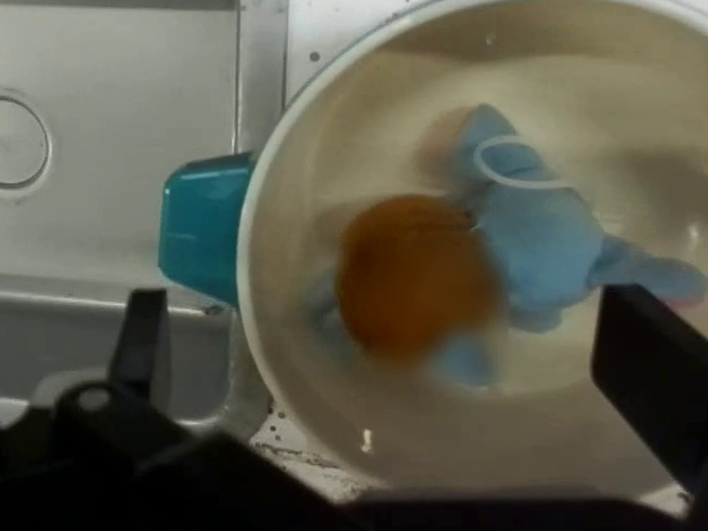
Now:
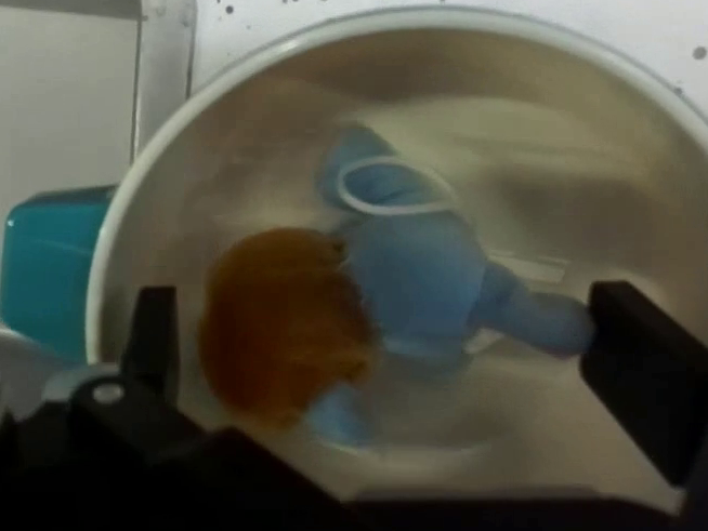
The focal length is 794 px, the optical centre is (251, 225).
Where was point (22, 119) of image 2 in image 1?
[116, 109]
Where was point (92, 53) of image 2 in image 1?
[178, 44]
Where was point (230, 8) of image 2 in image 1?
out of view
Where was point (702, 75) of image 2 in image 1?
out of view
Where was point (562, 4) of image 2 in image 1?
out of view
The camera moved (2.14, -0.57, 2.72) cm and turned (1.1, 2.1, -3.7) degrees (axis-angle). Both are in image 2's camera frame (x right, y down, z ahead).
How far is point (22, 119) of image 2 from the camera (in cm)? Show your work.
In image 1: (116, 109)
Lens distortion: small
Without the rotation = (116, 109) rotated by (-1.1, -2.1, 3.7) degrees = (94, 114)
Disparity in x = 94 - 22 = 72 px
Pixels from centre = 94 - 251 = -157 px
Depth = (focal length × move right - pixels from centre × move ahead) / disparity = (794 × 2.14 - (-157) × 2.72) / 72 = (1699.16 - (-427.04)) / 72 = 2126.2 / 72 = 29.5 cm
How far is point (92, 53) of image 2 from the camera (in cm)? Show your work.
In image 1: (178, 44)
Lens distortion: small
Without the rotation = (178, 44) rotated by (-1.1, -2.1, 3.7) degrees = (160, 54)
Disparity in x = 160 - 92 = 68 px
Pixels from centre = 160 - 251 = -91 px
Depth = (focal length × move right - pixels from centre × move ahead) / disparity = (794 × 2.14 - (-91) × 2.72) / 68 = (1699.16 - (-247.52)) / 68 = 1946.68 / 68 = 28.6 cm
